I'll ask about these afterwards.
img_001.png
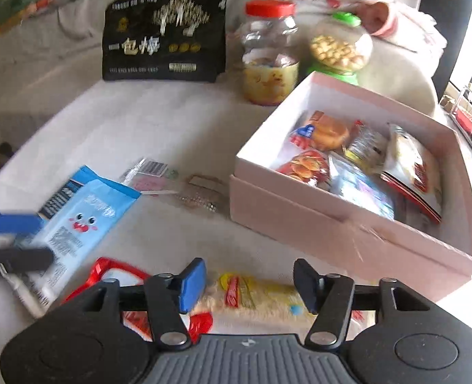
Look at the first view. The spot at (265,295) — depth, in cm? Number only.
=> 15.2
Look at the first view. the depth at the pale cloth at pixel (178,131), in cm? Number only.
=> 30.5
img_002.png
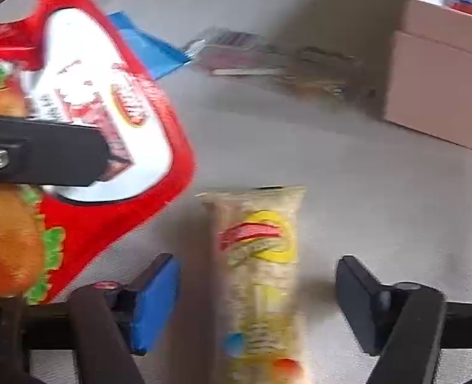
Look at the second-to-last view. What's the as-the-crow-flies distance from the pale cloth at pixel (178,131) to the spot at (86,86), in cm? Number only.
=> 49.9
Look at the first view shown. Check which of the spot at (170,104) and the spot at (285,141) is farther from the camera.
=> spot at (170,104)
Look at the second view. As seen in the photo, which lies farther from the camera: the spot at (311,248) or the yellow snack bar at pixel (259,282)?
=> spot at (311,248)
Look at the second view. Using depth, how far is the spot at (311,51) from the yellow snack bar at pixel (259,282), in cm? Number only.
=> 17.2
